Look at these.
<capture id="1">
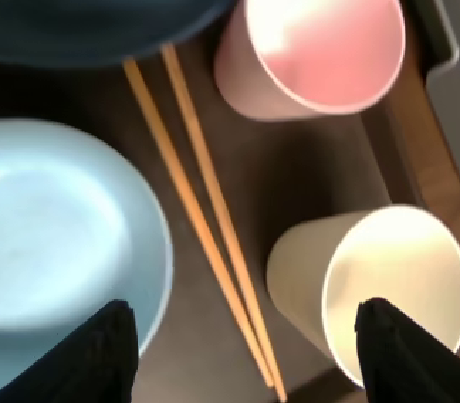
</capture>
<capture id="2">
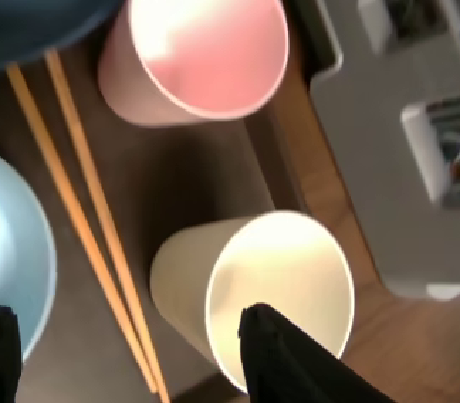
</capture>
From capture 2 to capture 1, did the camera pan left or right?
Left
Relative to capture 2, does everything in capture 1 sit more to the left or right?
Right
